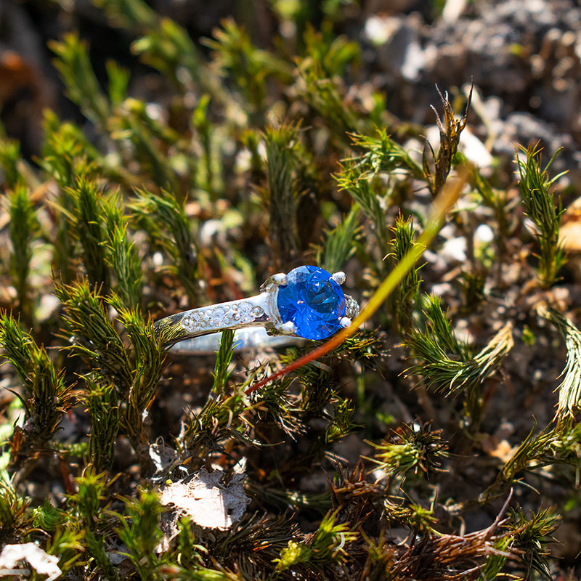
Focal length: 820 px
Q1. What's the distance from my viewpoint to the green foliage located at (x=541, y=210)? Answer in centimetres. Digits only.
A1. 7.8

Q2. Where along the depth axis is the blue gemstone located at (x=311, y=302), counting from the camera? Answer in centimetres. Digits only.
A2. 7.4

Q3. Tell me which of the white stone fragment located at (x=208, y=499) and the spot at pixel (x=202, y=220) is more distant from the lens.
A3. spot at pixel (x=202, y=220)

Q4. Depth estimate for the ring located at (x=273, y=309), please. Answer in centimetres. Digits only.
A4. 7.5

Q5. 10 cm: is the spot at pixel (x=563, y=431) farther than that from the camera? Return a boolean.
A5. false

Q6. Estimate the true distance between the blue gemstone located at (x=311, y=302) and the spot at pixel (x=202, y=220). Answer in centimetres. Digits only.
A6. 3.2

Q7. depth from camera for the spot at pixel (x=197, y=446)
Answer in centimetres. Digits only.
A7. 7.3

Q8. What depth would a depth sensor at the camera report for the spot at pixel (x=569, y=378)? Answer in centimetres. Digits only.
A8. 7.4

